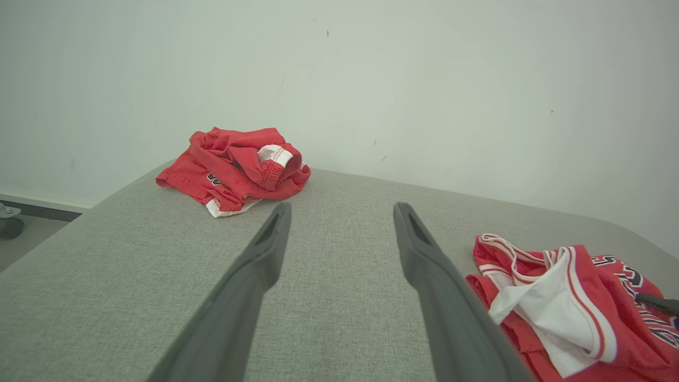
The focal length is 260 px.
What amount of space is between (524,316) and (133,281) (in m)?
0.350

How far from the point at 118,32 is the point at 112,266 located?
0.526 metres

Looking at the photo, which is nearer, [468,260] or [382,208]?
[468,260]

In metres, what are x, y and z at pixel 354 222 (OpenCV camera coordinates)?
(0.020, 0.025, 0.345)

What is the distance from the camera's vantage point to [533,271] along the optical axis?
0.268 metres

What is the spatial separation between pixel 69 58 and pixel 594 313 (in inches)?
36.43

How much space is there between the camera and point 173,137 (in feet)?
1.923

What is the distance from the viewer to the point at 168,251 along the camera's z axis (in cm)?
25.5

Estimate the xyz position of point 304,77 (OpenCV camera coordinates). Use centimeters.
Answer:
(-7.5, -26.6, 54.0)

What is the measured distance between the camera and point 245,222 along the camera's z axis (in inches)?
12.17

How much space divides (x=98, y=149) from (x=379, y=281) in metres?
0.730

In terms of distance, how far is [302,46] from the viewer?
1.684ft

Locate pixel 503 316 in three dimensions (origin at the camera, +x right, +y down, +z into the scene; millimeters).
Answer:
(145, 100, 222)

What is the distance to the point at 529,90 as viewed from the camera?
0.564 meters

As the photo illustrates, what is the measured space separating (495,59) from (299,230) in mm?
558

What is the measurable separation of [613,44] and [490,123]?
307mm

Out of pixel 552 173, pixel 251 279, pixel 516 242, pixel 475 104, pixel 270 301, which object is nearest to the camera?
pixel 251 279

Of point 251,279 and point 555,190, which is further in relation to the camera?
point 555,190

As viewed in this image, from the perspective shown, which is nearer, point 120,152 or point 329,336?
point 329,336

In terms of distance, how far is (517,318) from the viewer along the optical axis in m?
0.233

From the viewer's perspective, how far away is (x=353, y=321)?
0.227 metres

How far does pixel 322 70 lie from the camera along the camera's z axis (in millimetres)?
536

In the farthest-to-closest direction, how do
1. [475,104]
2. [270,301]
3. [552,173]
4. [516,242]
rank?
1. [552,173]
2. [475,104]
3. [516,242]
4. [270,301]
